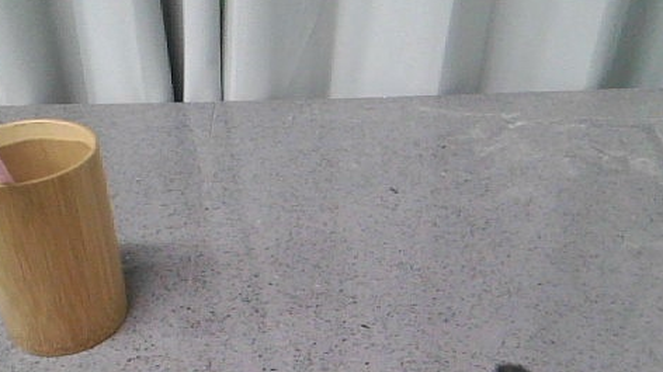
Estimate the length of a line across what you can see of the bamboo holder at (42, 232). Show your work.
Physical size ≈ 14.6 cm
Opposite edges: (13, 123), (70, 352)
Size in pixels = √((70 - 13)² + (352 - 123)²) = 236 px
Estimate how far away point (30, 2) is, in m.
0.702
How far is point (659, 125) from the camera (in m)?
0.686
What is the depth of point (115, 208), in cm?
58.2
